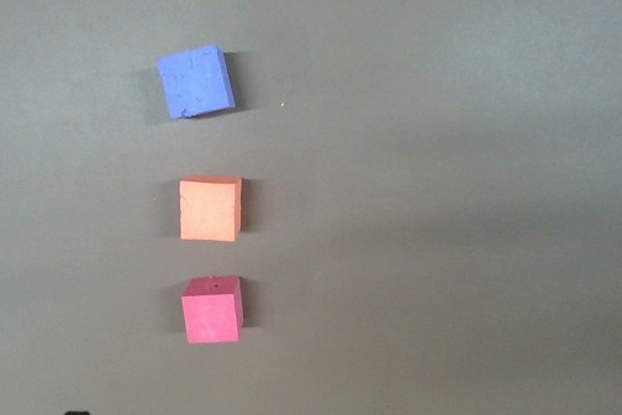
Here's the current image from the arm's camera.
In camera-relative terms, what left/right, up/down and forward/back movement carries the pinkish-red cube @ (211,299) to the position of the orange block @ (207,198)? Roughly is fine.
Left: 0 cm, then up: 11 cm, then back: 4 cm
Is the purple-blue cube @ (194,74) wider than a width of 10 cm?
No
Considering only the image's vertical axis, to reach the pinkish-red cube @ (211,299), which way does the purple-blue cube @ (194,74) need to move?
Down
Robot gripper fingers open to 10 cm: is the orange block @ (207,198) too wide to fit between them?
No
